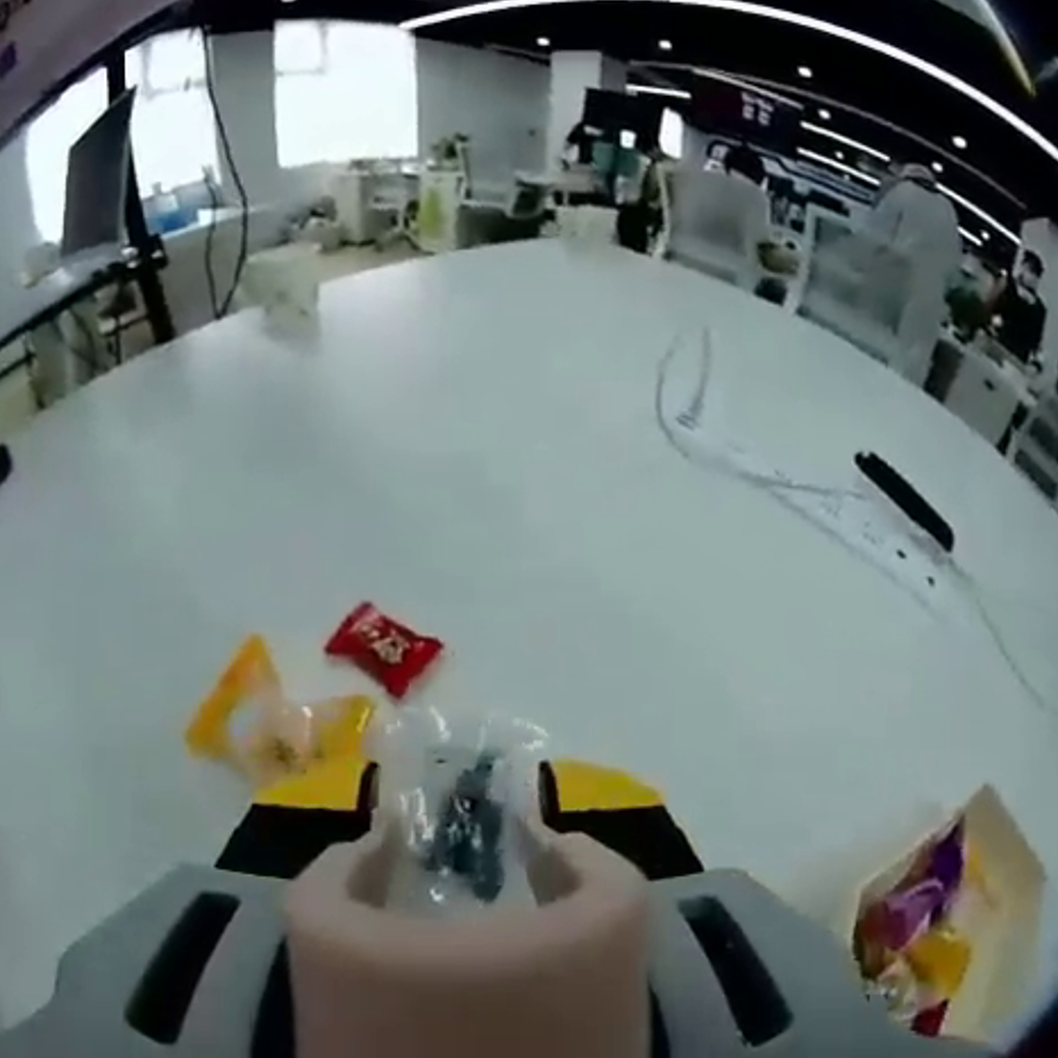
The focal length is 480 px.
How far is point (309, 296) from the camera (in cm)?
42.3
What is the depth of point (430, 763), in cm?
14.9
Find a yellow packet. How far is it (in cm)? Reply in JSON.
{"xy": [271, 727], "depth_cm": 14.6}
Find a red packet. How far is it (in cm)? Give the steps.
Location: (384, 641)
Endpoints: (368, 672), (400, 623)
Apparent size = sqrt((400 - 368)^2 + (672 - 623)^2) = 59 px
True size: about 2.4 cm
Depth = focal length * true size / apparent size = 480 * 2.4 / 59 = 19.5 cm
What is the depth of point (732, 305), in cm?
58.7
